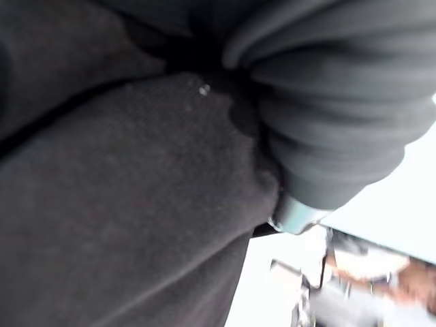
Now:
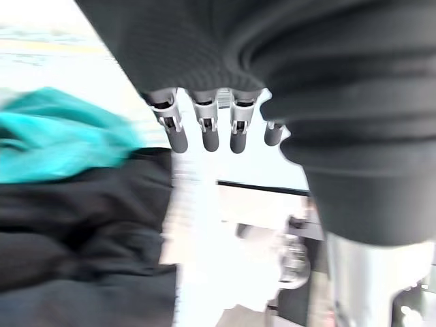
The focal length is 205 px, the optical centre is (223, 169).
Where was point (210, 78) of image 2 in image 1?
moved
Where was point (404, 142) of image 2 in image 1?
moved
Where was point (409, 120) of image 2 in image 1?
moved
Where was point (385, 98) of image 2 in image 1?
moved
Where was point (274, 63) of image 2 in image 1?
on the gripper
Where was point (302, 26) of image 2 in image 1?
on the gripper
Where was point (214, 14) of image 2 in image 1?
on the gripper
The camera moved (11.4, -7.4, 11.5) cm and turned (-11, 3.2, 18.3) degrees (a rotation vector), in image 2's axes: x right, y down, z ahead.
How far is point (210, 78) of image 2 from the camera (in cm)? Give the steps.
Match in image 1: it moved, so can't triangulate
Estimated depth ≈ 8.9 cm
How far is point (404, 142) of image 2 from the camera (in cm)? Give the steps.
Match in image 1: it moved, so can't triangulate
Estimated depth ≈ 5.9 cm
